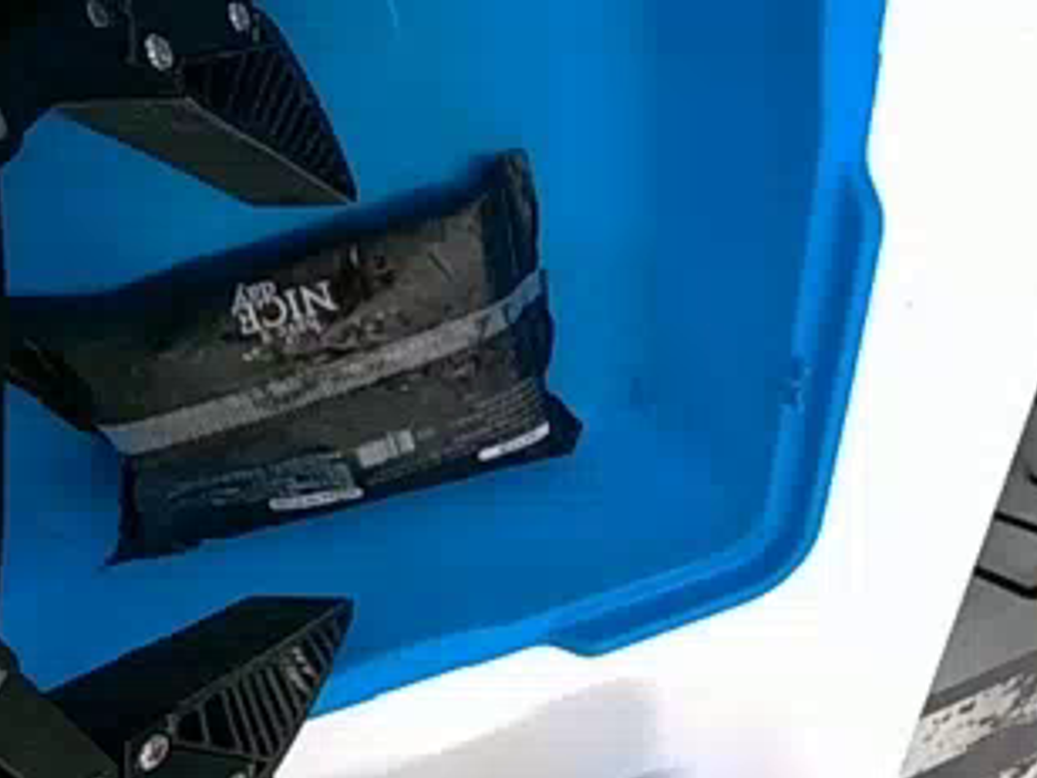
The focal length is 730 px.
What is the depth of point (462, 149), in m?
0.193
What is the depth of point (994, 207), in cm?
28.2
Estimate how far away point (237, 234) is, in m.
0.181
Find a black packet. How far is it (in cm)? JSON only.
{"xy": [314, 382], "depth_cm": 18.8}
